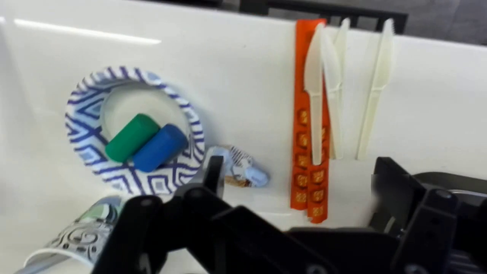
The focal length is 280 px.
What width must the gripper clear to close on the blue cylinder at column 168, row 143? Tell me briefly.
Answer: Looks like 3.2 centimeters.
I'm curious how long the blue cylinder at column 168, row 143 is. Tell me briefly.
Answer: Roughly 6.6 centimeters.
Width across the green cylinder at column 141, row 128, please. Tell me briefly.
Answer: Around 2.8 centimeters, I'd say.
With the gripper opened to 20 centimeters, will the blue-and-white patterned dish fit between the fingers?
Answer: Yes
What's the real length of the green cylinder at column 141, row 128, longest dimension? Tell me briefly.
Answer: Approximately 6.6 centimeters.
